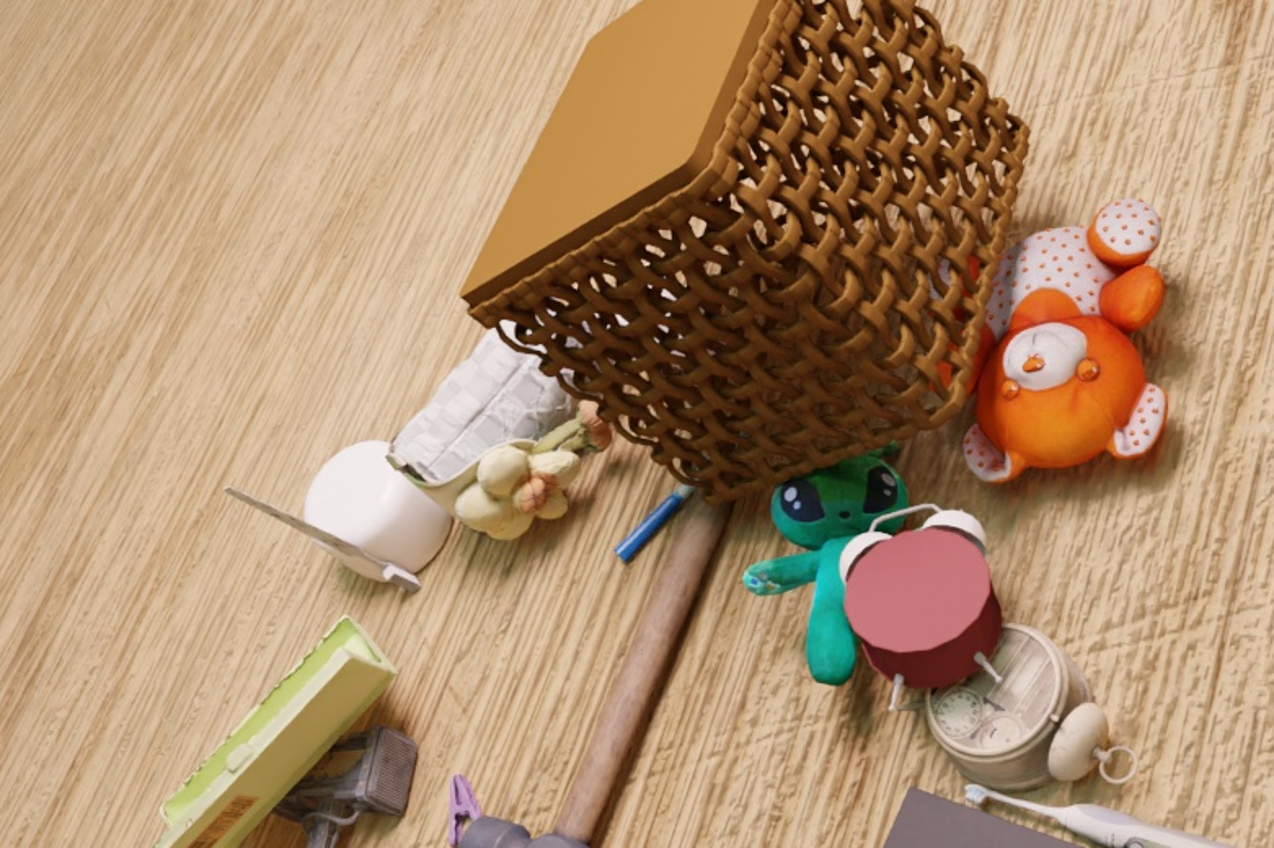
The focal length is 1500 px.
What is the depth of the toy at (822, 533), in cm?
93.4
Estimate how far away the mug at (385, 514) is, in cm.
112.3
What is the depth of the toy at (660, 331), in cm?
110.7
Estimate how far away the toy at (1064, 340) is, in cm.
92.8
